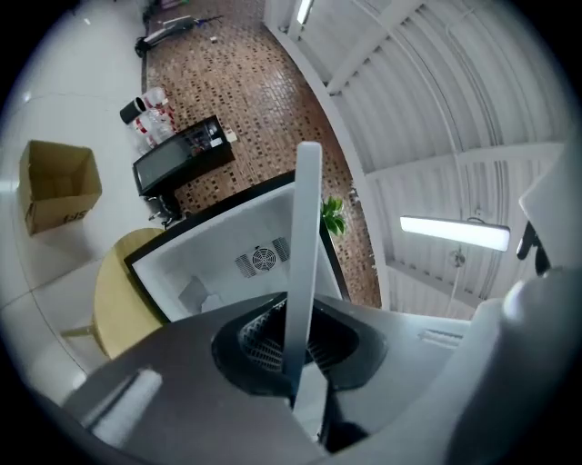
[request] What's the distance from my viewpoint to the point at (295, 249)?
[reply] I'd say 7.0 centimeters.
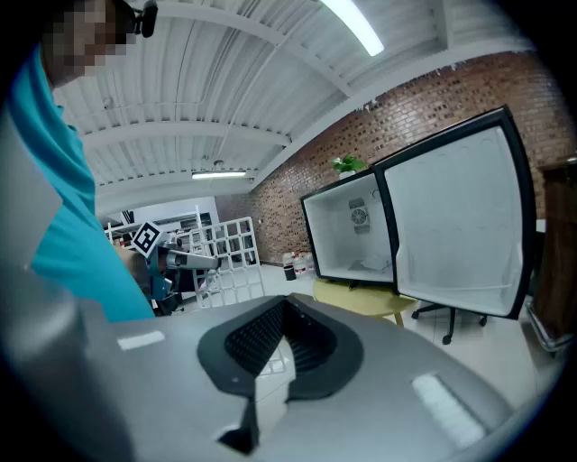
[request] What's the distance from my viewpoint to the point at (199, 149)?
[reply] I'd say 228.2 centimeters.
